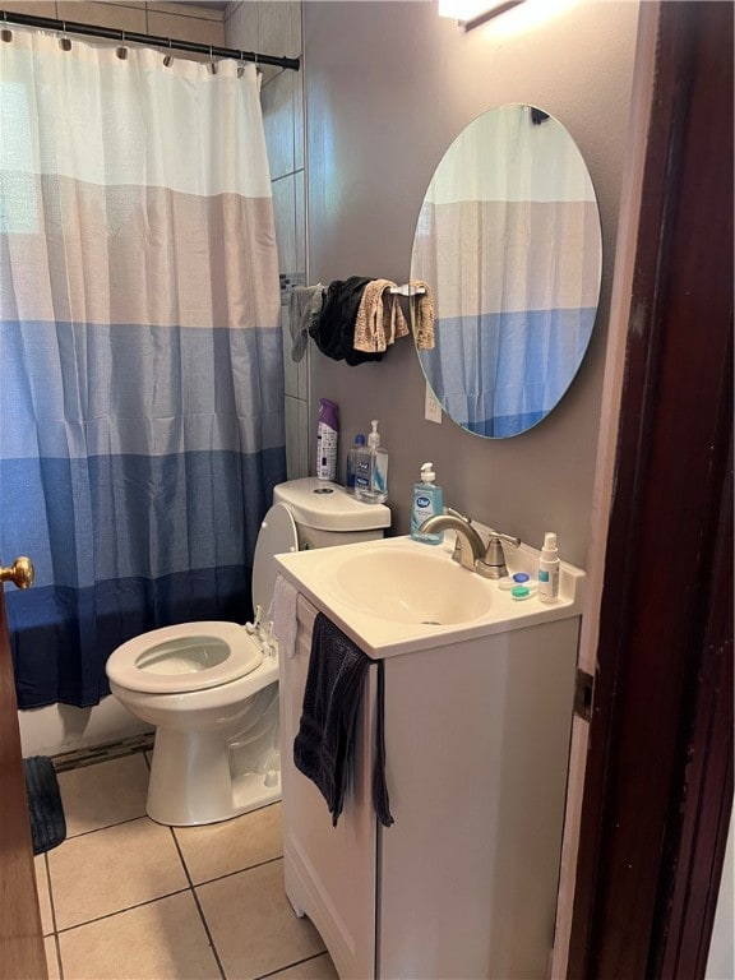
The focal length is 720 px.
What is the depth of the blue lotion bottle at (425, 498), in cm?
173.3
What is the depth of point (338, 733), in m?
1.341
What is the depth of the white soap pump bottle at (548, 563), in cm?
139.0
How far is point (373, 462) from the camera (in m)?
2.029
